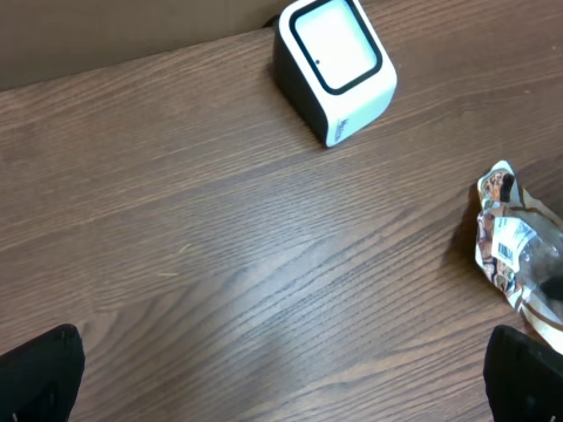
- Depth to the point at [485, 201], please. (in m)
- 0.402 m
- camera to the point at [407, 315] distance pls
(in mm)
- 367 mm
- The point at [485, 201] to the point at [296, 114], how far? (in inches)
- 8.7 in
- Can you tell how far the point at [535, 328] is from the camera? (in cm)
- 37.1 cm
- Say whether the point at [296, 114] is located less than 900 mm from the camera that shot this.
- yes
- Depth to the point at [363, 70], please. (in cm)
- 36.0 cm
